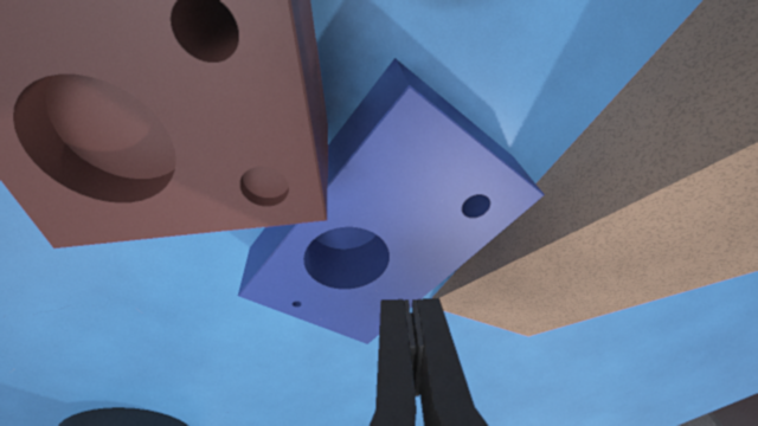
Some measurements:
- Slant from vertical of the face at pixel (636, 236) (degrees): 69 deg
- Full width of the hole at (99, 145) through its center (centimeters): 3 cm
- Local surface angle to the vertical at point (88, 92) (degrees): 90 deg
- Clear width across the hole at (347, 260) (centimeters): 3 cm
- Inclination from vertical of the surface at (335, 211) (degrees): 90 deg
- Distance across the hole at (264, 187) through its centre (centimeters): 1 cm
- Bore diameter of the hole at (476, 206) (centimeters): 1 cm
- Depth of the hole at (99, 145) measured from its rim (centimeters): 1 cm
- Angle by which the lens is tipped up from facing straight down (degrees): 37 deg
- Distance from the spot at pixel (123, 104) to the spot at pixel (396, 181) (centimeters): 8 cm
